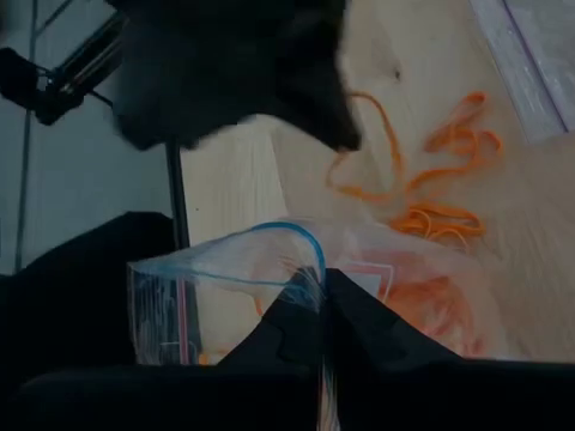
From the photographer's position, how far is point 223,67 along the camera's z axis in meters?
0.12

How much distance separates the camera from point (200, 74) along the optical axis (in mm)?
122

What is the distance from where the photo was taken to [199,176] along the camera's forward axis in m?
0.41

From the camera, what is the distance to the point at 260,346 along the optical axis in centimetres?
6.1

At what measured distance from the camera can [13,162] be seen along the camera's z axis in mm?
2401

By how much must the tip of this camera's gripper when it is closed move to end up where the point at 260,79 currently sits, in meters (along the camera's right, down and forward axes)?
(-0.016, -0.064, 0.019)

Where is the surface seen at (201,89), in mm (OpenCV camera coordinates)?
(-28, -41, 126)

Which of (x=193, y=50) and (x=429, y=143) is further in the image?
(x=429, y=143)

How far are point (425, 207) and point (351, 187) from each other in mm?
61

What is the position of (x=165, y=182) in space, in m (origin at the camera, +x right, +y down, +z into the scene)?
(-0.142, -0.038, 0.446)

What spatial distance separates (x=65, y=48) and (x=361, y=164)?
8.682ft

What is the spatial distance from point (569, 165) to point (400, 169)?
0.338 ft

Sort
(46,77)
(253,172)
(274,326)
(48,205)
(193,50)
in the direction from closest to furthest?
(274,326), (193,50), (253,172), (46,77), (48,205)

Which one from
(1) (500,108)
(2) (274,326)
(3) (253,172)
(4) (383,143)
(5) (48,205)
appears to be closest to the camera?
(2) (274,326)

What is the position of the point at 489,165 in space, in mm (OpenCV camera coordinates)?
(135, -33, 262)

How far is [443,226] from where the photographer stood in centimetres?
26.9

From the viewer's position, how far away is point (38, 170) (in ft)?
7.23

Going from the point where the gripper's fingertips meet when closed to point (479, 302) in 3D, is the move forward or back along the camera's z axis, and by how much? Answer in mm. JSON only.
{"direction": "forward", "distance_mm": 138}

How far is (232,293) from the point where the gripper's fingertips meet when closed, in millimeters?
256

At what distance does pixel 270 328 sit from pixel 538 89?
0.889 ft

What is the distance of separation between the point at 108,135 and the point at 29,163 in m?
0.81

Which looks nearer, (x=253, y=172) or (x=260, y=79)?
(x=260, y=79)

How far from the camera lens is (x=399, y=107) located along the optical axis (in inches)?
12.00

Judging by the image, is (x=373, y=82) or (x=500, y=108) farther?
(x=373, y=82)

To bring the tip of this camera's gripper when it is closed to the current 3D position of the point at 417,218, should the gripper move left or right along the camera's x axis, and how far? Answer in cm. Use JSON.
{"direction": "right", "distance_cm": 8.6}

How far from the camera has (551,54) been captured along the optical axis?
25.6 cm

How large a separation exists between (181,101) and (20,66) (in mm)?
579
